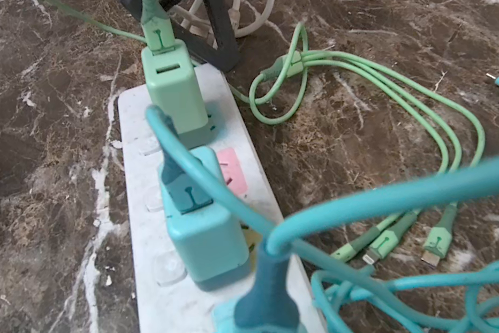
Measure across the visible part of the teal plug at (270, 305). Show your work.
Physical span ≈ 1.3 cm
Edge pixels: (235, 305), (296, 305)
Span in pixels = 296 - 235 = 61 px
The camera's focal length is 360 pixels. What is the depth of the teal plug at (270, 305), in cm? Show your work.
Depth = focal length · physical span / span in pixels = 360 · 1.3 / 61 = 7.7 cm
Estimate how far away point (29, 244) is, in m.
0.23
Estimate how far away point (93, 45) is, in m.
0.36
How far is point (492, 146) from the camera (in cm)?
22.7
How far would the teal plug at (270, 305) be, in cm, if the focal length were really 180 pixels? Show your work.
Depth = focal length · physical span / span in pixels = 180 · 1.3 / 61 = 3.8 cm
